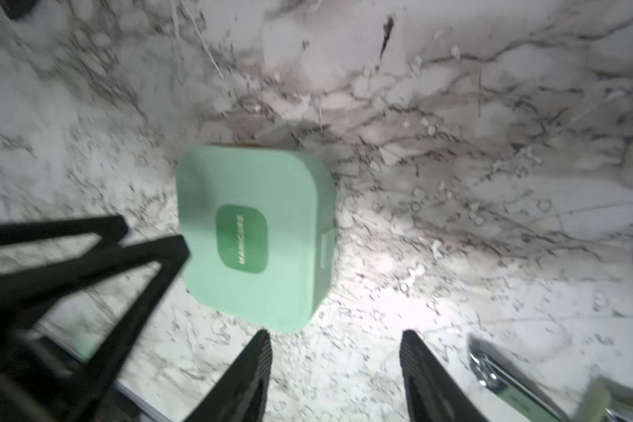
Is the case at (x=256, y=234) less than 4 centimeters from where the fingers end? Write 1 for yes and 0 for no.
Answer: 0
